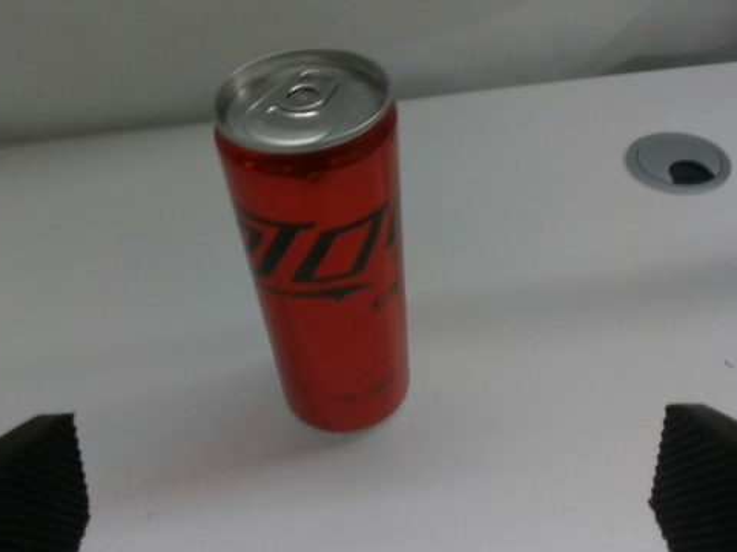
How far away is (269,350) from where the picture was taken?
0.321m

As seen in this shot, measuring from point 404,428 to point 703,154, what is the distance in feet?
0.789

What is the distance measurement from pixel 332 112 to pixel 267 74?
2.9 centimetres

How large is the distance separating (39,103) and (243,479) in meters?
0.313

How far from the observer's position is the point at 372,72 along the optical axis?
187 millimetres

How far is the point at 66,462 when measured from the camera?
11.2cm

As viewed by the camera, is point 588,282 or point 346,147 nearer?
point 346,147

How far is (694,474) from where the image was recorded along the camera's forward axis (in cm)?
10.8

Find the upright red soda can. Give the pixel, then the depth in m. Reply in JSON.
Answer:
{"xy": [317, 247], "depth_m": 0.190}

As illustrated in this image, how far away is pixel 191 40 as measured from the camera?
0.436 m

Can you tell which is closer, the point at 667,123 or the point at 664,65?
the point at 667,123

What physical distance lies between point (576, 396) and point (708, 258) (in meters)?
0.106

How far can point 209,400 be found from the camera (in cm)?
30.3

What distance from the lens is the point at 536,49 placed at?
0.484m

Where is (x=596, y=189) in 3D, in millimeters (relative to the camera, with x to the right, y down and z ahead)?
(122, -47, 381)

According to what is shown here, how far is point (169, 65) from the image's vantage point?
44.7 cm

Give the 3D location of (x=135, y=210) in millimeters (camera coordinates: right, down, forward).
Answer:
(-137, -38, 402)
